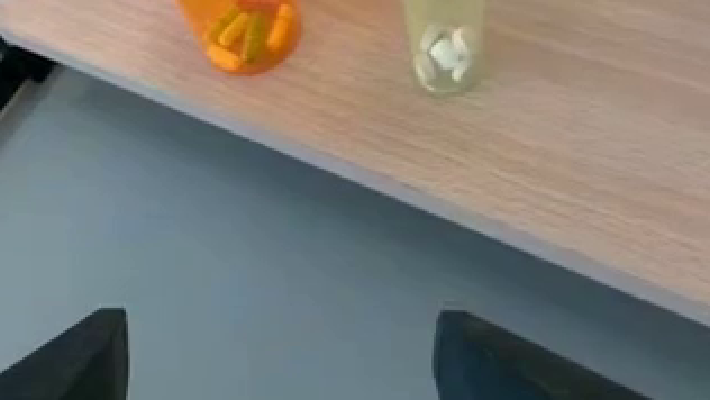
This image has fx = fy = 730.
Which of these is closer to the viewer: the point at column 324, row 194 or the shelf located at column 661, row 97?
the shelf located at column 661, row 97
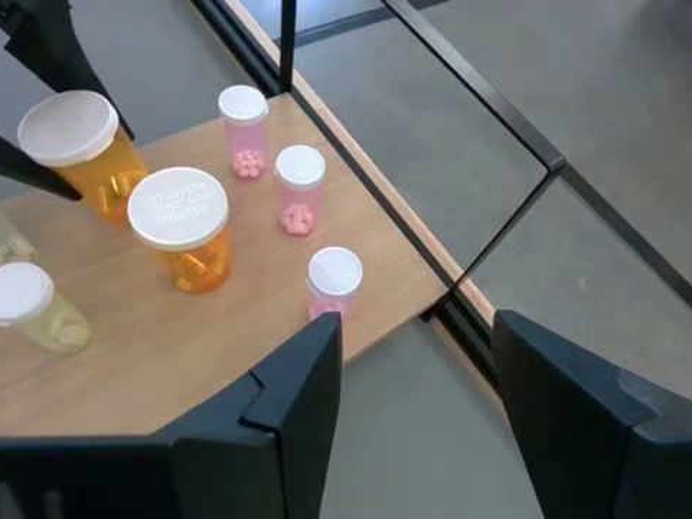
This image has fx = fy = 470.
Which of these is closer to the viewer: the orange white-capped bottle located at column 74, row 144 or the point at column 525, row 77?
the orange white-capped bottle located at column 74, row 144
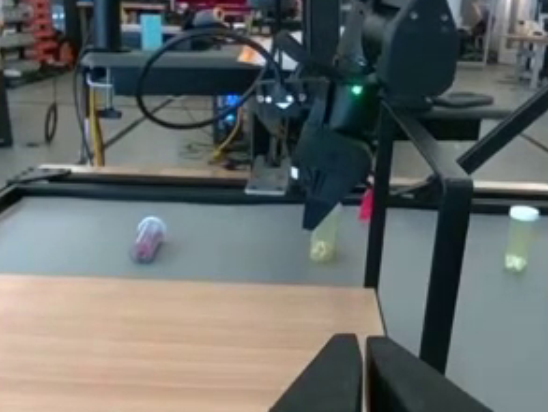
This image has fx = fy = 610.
Which of these is closer to the viewer: the point at column 156, row 349 or the point at column 255, row 259?
the point at column 156, row 349
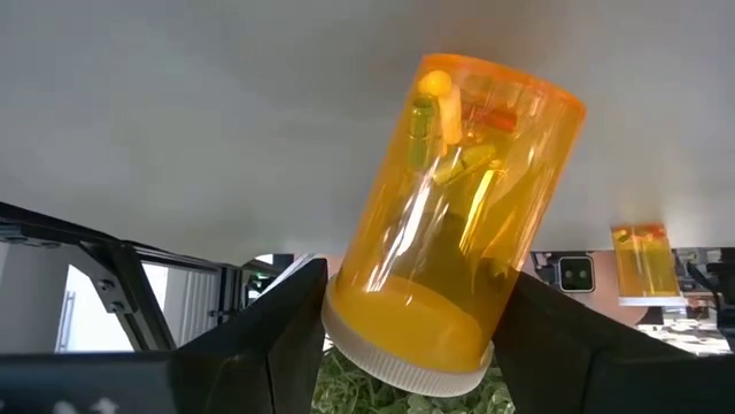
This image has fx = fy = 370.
Which of these is closer to the viewer: the point at column 52, row 105 or the bottle located at column 453, row 213?
the bottle located at column 453, row 213
